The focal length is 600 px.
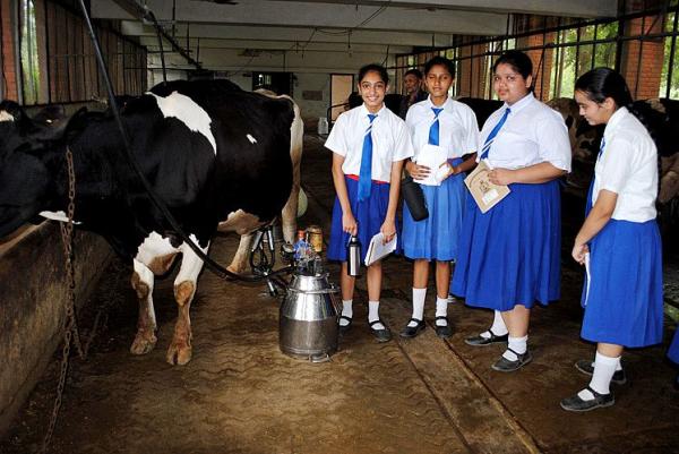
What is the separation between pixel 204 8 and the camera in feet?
37.3

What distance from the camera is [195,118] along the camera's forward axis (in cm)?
391

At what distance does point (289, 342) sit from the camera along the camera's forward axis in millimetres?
3900

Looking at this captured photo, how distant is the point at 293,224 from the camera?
5.90 metres

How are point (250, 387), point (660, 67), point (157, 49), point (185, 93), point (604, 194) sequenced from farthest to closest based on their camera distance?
point (157, 49)
point (660, 67)
point (185, 93)
point (250, 387)
point (604, 194)

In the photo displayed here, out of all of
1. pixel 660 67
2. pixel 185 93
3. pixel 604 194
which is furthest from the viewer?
pixel 660 67

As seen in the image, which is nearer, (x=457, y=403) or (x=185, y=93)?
(x=457, y=403)

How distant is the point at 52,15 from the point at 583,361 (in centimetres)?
953

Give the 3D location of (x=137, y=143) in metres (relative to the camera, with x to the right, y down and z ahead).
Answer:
(-1.20, -0.50, 3.55)

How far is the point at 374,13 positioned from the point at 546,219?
9.62 meters

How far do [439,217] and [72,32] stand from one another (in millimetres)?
9989

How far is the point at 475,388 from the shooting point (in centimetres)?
355

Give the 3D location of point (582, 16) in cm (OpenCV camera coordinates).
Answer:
(410, -356, 1013)

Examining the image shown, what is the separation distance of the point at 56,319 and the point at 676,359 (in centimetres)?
369

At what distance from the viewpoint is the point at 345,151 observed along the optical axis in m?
3.97

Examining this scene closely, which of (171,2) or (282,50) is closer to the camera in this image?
(171,2)

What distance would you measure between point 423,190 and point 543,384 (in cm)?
143

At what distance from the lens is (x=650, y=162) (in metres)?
2.97

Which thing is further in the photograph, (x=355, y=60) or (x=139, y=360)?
(x=355, y=60)

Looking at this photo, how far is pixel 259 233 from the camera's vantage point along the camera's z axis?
5562 mm

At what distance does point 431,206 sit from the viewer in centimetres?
404

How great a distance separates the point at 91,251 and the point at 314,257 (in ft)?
7.65

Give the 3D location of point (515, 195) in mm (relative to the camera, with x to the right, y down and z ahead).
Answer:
(1043, -188, 3553)
